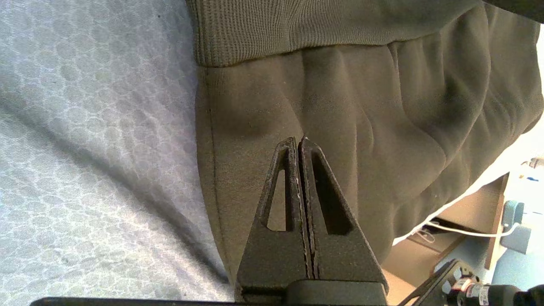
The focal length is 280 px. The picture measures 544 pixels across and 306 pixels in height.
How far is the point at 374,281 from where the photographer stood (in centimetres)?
6.9

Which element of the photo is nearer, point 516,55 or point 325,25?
point 325,25

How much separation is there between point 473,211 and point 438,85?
1308 millimetres

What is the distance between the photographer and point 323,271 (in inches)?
2.83

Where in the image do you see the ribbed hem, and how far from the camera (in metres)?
(297,29), 0.149 metres

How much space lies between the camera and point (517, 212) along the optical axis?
3.686 feet

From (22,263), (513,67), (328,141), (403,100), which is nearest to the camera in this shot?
(22,263)

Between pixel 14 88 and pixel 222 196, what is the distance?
0.288ft

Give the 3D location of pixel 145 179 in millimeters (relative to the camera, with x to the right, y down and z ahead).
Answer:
(-63, 12, 139)

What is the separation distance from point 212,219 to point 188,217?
28 millimetres

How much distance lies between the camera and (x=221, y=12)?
0.113m

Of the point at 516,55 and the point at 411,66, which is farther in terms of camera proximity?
the point at 516,55

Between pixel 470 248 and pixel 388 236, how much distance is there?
1.535 meters

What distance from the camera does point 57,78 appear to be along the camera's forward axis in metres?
0.110

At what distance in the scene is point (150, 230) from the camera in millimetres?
142

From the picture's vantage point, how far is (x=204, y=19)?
0.109 m

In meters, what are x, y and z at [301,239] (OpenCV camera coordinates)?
(0.009, 0.024, 0.081)

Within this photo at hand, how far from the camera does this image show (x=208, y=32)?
4.39 inches
